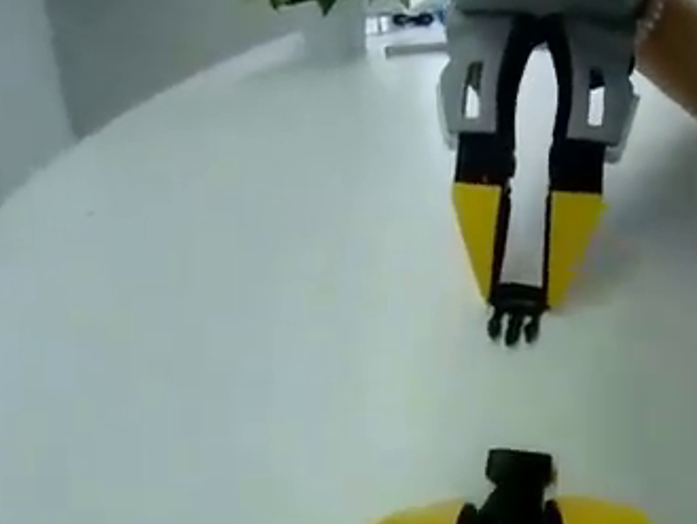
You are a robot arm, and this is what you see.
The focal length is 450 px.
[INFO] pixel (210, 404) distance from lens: 18.6 centimeters
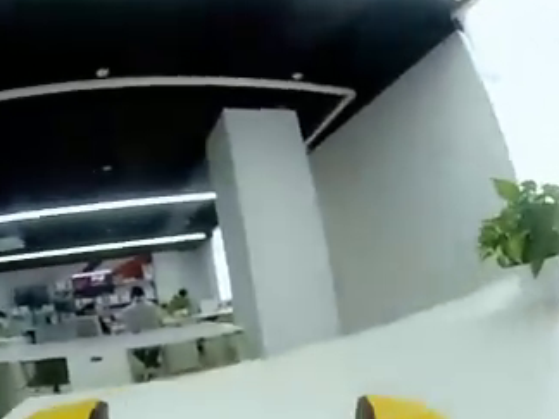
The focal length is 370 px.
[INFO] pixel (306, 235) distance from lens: 282.4 centimeters
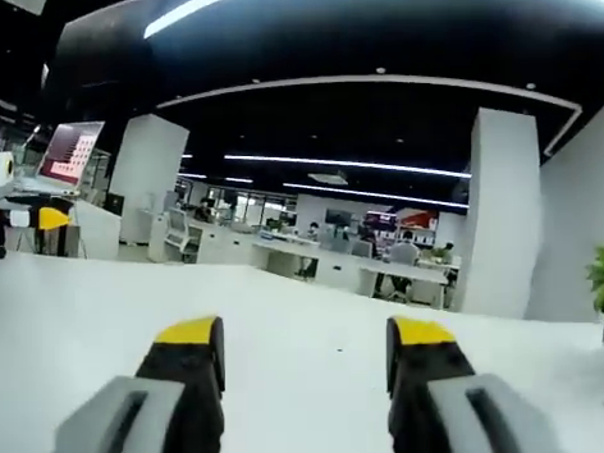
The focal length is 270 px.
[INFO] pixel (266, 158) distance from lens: 432.7 centimeters
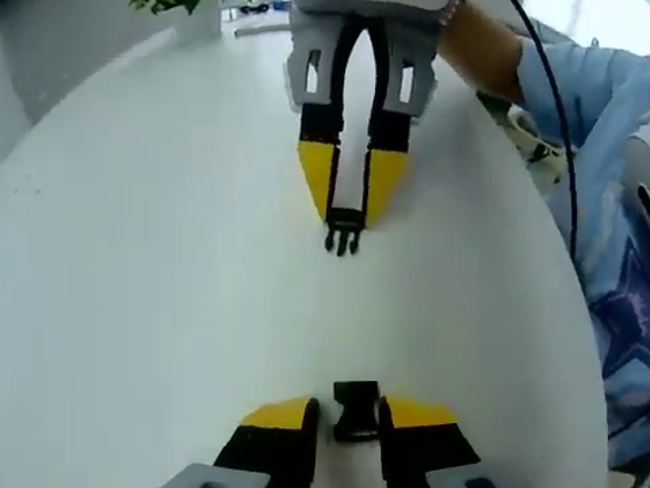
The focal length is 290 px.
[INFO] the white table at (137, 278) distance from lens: 16.1 centimeters
